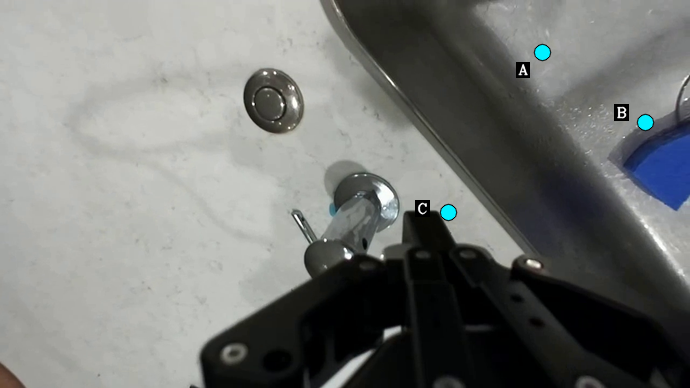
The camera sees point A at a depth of 43.7 centimeters.
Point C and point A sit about 26.7 centimeters from each other.
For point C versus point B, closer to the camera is point C.
